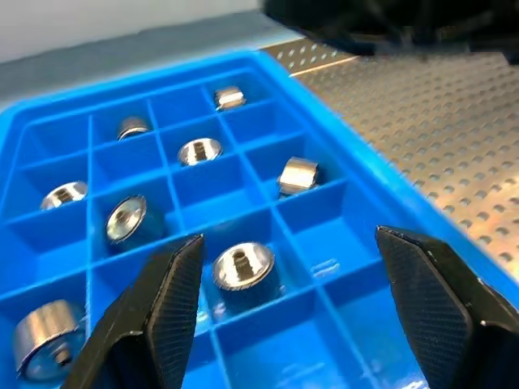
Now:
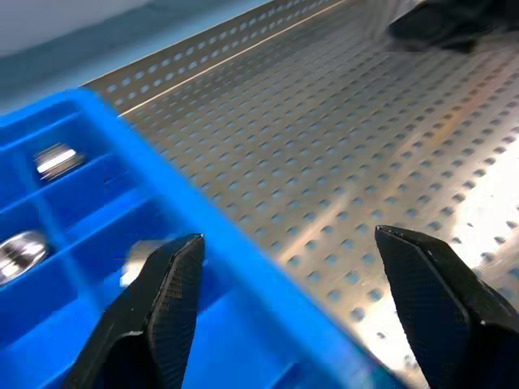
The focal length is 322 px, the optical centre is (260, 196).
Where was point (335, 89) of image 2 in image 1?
[469, 97]
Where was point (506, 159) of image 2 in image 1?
out of view
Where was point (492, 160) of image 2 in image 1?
out of view
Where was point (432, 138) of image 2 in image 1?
out of view
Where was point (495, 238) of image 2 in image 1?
out of view
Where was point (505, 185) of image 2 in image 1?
out of view
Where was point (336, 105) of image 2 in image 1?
[466, 111]
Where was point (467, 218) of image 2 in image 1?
out of view
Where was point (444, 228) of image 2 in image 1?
out of view
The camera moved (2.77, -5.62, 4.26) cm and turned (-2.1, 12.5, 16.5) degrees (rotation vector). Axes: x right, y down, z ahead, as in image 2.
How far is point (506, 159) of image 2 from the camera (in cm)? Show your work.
Match in image 1: out of view, so can't triangulate
Estimated depth ≈ 23.7 cm
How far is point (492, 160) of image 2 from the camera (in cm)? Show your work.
Match in image 1: out of view, so can't triangulate
Estimated depth ≈ 23.7 cm
